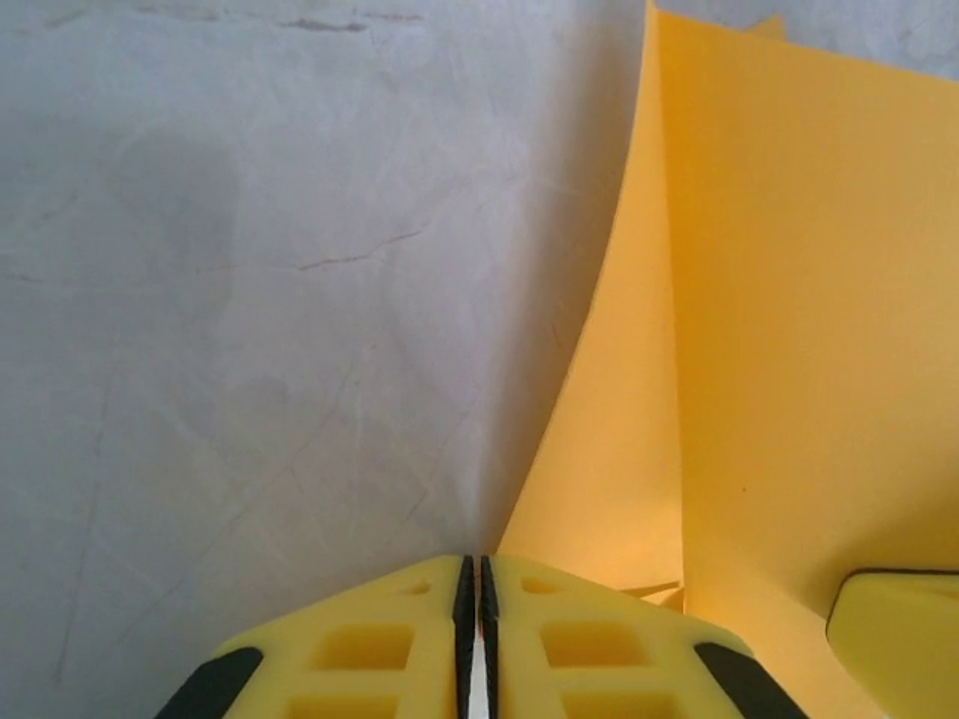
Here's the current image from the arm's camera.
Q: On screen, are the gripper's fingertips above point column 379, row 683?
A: yes
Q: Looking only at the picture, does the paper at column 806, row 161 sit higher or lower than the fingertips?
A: higher
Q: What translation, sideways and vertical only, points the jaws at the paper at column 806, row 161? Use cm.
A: right: 5.7, up: 5.9
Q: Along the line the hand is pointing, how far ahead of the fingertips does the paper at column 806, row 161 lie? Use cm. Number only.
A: 3.7
